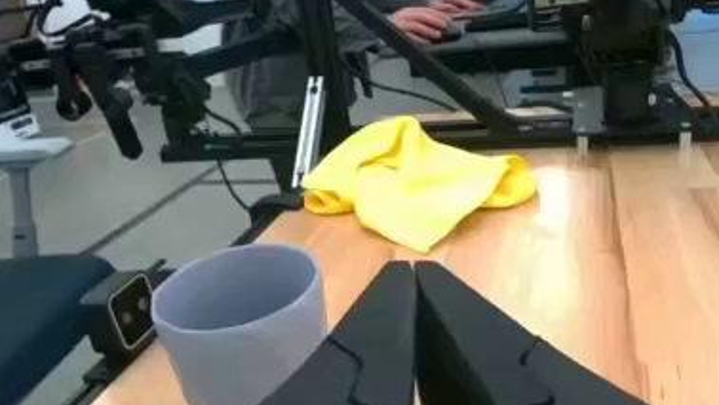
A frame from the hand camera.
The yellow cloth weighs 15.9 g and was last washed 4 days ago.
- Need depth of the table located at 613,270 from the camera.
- 46.3 cm.
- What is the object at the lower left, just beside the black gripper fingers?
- It is a pale, open-topped cup.
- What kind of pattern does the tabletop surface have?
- Wood grain
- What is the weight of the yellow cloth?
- 15.9 g
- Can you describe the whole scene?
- A black gripper reaches over a wooden tabletop, with a pale cup beside it and a crumpled yellow cloth further back. Behind the table there are black frames, cables and robotic equipment. A person's hands are partly visible at the top, one of them on a computer mouse.
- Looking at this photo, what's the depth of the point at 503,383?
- 6.6 cm.
